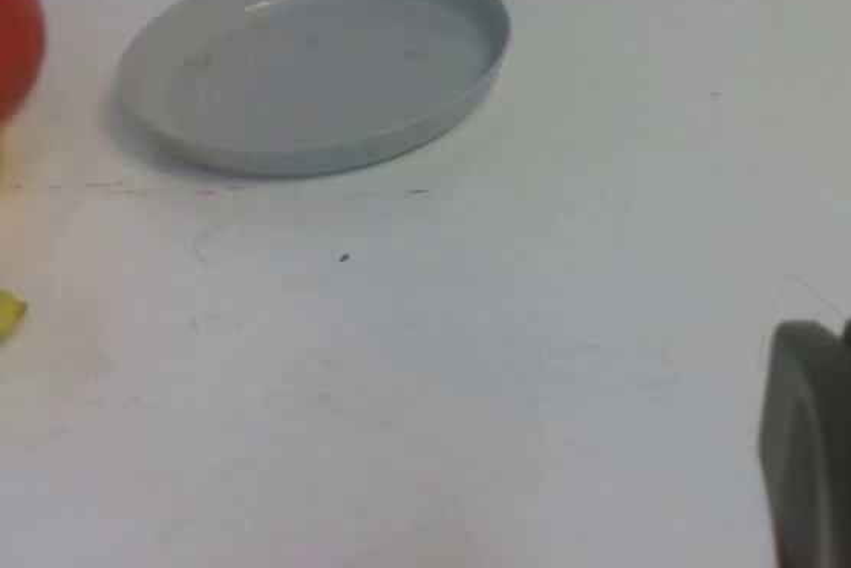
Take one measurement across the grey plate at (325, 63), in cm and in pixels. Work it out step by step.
Physical size ~ 17.8 cm
Edge pixels: (123, 98), (508, 34)
Apparent size = sqrt((508 - 123)**2 + (98 - 34)**2) = 390 px
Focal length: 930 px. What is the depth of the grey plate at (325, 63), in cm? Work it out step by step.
Depth = focal length * physical size / apparent size = 930 * 17.8 / 390 = 42.4 cm
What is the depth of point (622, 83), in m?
0.43
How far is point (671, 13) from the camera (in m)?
0.48
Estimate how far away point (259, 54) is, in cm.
46.2
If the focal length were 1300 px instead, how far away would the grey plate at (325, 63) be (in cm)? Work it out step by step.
Depth = focal length * physical size / apparent size = 1300 * 17.8 / 390 = 59.3 cm
